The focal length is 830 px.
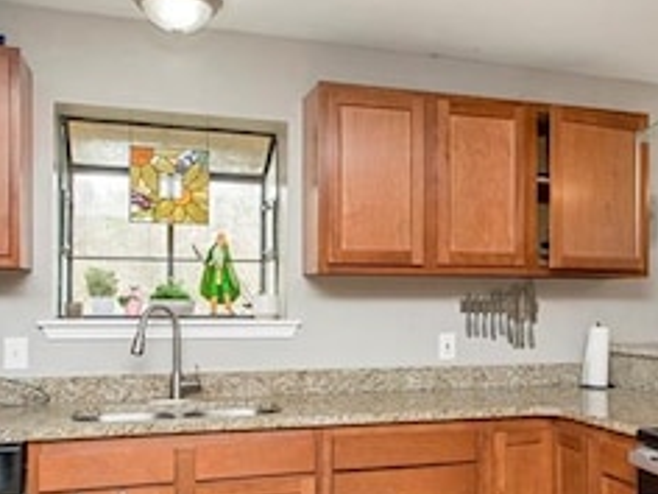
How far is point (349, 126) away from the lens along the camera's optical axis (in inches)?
130

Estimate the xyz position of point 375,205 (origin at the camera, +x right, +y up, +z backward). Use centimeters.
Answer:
(19, 16, -329)

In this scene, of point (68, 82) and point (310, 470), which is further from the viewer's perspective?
point (68, 82)

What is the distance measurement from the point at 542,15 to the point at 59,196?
2.03 metres

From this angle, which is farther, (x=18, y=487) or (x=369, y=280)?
(x=369, y=280)

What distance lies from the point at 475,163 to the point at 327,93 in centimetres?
67

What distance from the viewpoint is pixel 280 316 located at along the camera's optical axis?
350 centimetres

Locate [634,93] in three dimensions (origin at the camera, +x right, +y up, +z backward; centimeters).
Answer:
(156, 77, -417)

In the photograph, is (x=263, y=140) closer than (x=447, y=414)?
No

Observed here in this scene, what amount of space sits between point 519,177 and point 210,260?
4.40 ft

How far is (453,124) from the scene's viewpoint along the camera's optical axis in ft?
11.1

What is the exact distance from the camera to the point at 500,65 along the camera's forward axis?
3891 millimetres

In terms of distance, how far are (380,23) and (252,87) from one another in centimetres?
59

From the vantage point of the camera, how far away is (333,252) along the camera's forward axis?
3.25 meters

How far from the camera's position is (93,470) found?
8.55ft

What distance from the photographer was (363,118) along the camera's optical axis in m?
3.31

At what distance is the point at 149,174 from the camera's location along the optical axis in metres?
3.54

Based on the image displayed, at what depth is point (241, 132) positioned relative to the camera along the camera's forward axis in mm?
3630

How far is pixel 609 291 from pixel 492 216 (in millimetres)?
963

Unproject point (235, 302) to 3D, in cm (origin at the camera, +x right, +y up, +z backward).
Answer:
(-38, -24, -351)

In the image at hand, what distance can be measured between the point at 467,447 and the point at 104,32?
2.13 m
